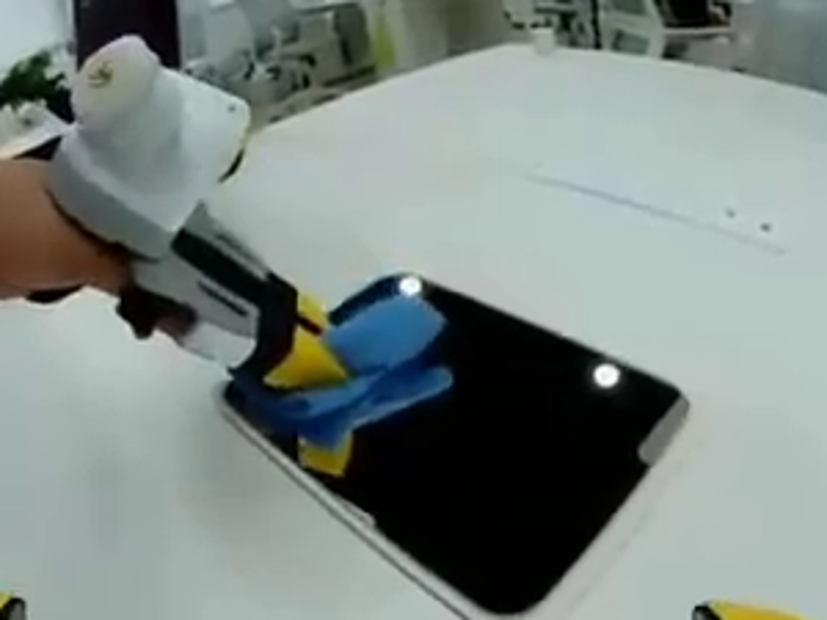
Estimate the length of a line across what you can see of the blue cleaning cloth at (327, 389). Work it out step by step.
Actual size ≈ 11.0 cm
Opposite edges: (262, 424), (443, 329)
Size in pixels = √((443 − 262)² + (424 − 329)²) = 204 px
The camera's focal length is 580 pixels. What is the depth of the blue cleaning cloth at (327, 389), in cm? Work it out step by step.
Distance = focal length × actual size / size in pixels = 580 × 11.0 / 204 = 31.3 cm
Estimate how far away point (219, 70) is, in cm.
386.2
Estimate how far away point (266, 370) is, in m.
0.28
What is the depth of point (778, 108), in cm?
56.7
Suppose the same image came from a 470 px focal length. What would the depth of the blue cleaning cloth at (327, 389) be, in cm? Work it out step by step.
Distance = focal length × actual size / size in pixels = 470 × 11.0 / 204 = 25.3 cm
